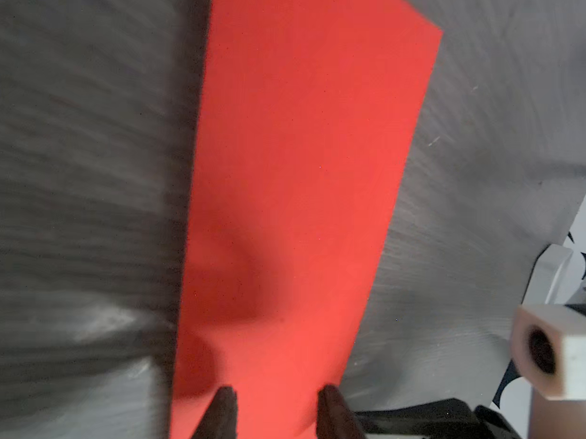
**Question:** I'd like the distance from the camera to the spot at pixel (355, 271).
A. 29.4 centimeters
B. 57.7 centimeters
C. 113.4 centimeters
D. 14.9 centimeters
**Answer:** D

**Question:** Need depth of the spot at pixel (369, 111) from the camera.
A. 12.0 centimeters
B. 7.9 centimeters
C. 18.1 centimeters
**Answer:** A

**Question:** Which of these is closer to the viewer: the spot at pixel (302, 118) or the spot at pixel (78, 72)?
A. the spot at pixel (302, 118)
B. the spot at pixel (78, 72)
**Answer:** B

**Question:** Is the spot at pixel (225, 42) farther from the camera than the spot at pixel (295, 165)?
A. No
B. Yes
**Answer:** A

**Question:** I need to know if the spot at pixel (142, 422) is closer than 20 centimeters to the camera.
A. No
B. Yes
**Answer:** B

